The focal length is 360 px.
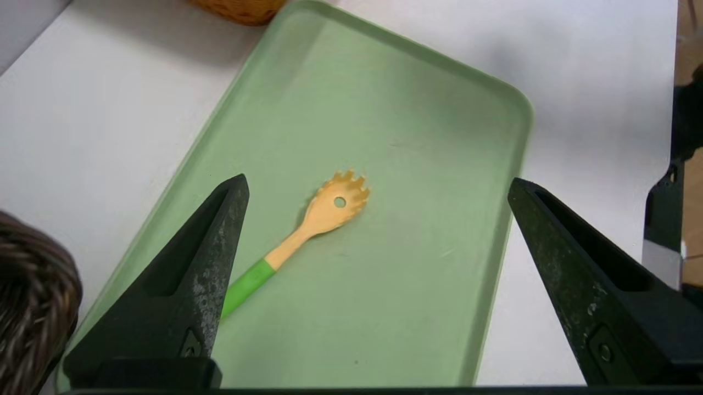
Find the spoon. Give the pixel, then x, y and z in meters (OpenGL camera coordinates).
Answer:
(307,230), at (-0.033, -0.024, -0.275)

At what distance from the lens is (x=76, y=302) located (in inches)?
6.23

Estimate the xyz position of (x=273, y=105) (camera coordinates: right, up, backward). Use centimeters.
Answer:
(-6.9, 8.4, -31.5)

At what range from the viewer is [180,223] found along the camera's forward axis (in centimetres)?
27.0

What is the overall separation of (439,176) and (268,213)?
0.15 meters

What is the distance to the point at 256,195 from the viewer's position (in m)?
0.29

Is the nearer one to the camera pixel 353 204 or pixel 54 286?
pixel 54 286

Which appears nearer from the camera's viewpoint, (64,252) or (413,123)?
(64,252)

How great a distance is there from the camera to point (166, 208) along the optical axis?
0.27 metres

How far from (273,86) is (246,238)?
0.14m

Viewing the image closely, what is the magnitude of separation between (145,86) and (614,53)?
0.51m

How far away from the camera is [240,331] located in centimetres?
25.3

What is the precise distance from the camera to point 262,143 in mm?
302

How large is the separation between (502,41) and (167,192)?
375mm

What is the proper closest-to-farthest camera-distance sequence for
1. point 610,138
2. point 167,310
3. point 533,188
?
point 167,310, point 533,188, point 610,138

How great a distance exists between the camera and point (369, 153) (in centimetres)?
31.7

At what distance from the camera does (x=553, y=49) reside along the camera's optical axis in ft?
1.32

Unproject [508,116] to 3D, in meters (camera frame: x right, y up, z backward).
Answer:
(0.161, 0.086, -0.359)
